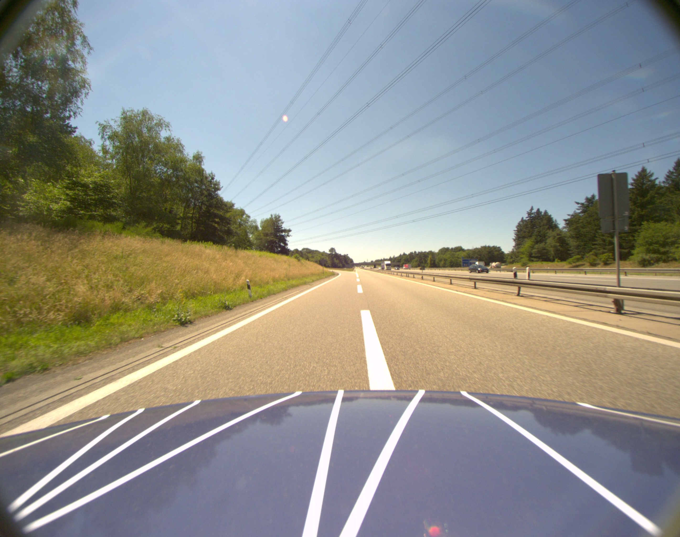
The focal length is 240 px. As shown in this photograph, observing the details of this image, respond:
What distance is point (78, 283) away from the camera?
284 inches

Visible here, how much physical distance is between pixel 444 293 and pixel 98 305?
1419 cm

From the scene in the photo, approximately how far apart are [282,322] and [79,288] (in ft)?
18.8

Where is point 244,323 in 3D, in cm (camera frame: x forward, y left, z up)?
(740, 299, -163)

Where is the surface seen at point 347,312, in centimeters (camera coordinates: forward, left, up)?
(881, -22, -152)

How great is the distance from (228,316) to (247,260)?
14661 millimetres

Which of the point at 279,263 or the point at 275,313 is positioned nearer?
the point at 275,313

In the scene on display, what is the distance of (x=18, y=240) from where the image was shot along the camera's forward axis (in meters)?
7.74

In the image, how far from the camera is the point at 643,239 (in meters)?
53.5

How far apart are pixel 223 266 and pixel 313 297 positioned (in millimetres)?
6693

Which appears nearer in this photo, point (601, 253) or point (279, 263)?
point (279, 263)

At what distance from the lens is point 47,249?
7684 millimetres

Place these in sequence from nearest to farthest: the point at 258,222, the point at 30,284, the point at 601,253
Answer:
1. the point at 30,284
2. the point at 258,222
3. the point at 601,253

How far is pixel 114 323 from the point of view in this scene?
20.9 feet

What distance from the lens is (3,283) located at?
556cm

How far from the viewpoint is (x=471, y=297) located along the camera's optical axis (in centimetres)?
1149

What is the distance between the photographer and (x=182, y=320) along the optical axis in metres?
6.83

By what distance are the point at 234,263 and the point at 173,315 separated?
1331cm

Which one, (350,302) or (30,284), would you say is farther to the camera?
(350,302)

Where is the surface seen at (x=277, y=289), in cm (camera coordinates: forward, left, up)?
(1623, 434, -127)

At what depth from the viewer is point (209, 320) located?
780 centimetres

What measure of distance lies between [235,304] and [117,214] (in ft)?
66.3

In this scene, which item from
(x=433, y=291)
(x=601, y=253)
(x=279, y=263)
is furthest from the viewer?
(x=601, y=253)
